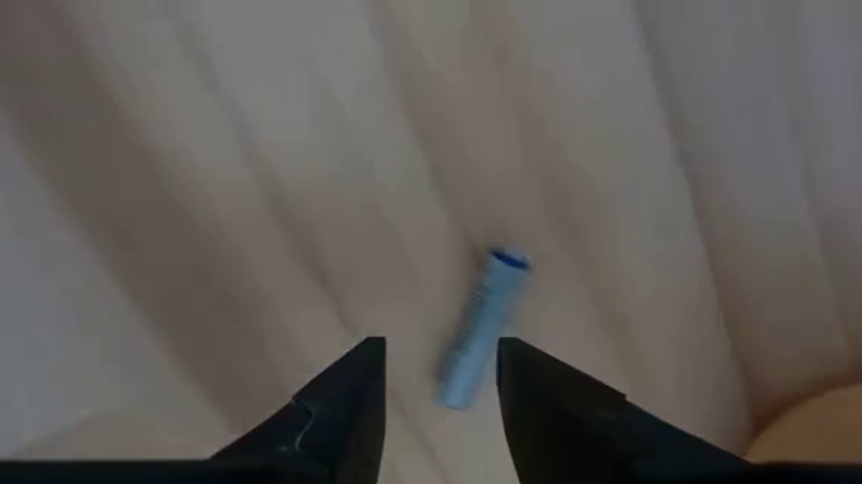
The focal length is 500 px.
Input: If the end effector wanted to touch the slim silver-blue cylindrical battery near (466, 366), how should it shift along each of its own axes?
Output: 0.4 inches right, 0.7 inches down and 1.0 inches forward
